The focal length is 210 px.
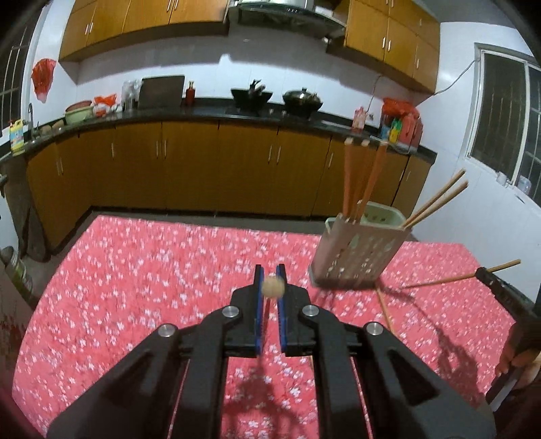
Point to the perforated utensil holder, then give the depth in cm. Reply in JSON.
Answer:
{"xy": [355, 253], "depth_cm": 29.1}

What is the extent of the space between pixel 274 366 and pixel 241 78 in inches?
73.70

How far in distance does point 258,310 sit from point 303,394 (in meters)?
0.202

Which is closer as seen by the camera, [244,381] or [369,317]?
[244,381]

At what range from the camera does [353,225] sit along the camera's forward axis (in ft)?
0.841

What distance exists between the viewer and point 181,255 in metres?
0.343

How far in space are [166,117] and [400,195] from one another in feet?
6.508

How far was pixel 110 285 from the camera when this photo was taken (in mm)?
249

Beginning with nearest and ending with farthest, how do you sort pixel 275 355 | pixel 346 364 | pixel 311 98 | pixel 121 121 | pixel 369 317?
pixel 346 364 < pixel 275 355 < pixel 369 317 < pixel 121 121 < pixel 311 98

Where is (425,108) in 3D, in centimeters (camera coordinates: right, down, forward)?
(161.0, -115.7, 146.6)

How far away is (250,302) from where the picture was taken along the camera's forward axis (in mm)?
86

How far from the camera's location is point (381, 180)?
5.032 feet

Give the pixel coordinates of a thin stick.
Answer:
(457,278)

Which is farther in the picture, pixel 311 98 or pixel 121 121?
pixel 311 98

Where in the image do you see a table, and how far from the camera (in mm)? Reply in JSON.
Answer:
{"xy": [135, 270], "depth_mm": 290}

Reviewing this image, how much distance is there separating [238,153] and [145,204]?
0.812 meters

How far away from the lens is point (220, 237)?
1.314 ft

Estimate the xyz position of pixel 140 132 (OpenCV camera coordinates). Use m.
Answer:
(-0.847, -0.574, 1.082)

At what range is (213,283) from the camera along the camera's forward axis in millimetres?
309

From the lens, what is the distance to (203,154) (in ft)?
4.101
